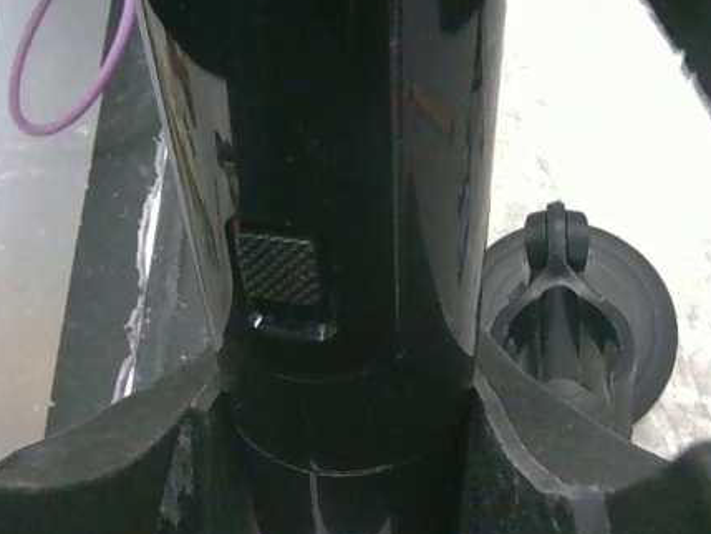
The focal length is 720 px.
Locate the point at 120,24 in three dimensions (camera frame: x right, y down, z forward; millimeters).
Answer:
(-155, -160, 474)

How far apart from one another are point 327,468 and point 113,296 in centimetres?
38.5

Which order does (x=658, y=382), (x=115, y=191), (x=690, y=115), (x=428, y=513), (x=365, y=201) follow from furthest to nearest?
(x=115, y=191), (x=690, y=115), (x=658, y=382), (x=428, y=513), (x=365, y=201)

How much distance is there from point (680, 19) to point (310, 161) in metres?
0.040

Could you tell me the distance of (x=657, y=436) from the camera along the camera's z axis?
35.1 centimetres

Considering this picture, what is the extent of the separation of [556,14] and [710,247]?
6.58 inches

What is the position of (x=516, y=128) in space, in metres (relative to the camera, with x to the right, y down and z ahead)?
(0.094, -0.081, 0.412)

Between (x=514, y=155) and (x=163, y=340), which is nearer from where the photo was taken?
(x=514, y=155)

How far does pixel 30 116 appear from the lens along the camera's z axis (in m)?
0.511

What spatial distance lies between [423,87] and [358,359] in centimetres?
3.3

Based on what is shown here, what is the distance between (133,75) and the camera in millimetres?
495

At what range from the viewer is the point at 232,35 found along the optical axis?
0.210ft

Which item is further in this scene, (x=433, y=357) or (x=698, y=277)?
(x=698, y=277)

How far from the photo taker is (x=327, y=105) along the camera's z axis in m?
0.067

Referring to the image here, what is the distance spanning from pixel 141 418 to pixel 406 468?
0.116ft

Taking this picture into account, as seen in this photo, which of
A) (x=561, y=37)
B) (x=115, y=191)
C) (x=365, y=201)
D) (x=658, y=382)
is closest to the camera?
(x=365, y=201)

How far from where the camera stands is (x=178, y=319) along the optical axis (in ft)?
1.436

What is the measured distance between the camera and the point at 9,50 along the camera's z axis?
1.754 ft

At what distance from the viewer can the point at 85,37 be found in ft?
1.695

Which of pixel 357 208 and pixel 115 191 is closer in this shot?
pixel 357 208

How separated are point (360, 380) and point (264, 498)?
3.1 cm

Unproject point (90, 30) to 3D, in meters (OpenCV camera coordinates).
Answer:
(-0.190, -0.170, 0.516)

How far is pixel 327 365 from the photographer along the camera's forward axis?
0.282ft
